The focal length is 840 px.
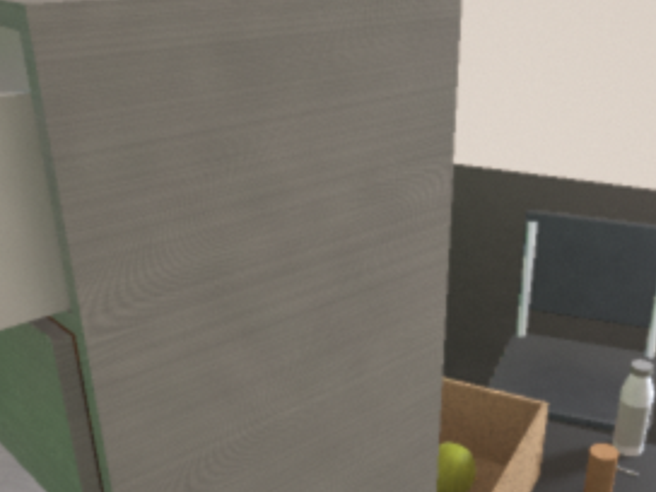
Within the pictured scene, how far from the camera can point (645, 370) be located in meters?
1.145

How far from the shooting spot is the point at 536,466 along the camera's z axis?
1.127 meters

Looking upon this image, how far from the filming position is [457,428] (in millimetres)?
1195

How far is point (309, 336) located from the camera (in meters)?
0.605

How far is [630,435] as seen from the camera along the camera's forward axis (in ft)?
3.865
